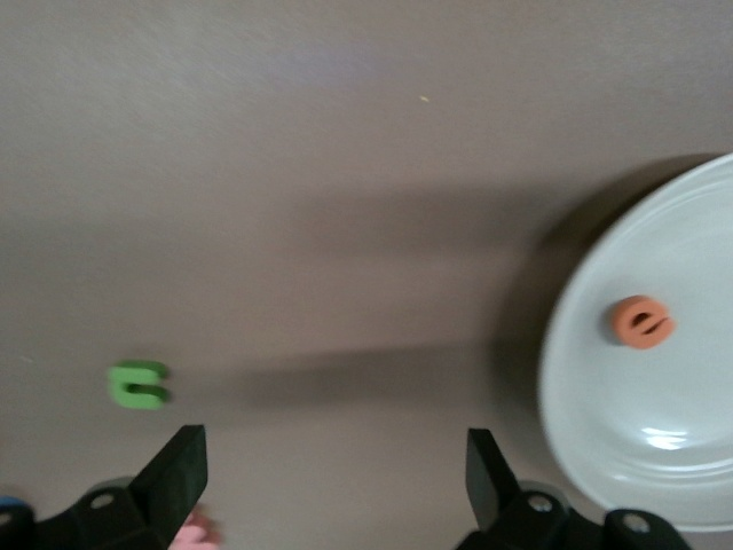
The beige plate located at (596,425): still ahead of the fingertips after they advance 130 mm in the direction they face? -> no
What is the current distance between the fingertips and the green letter in mm? -> 127
Is the beige plate sitting left or right of the fingertips? -> right
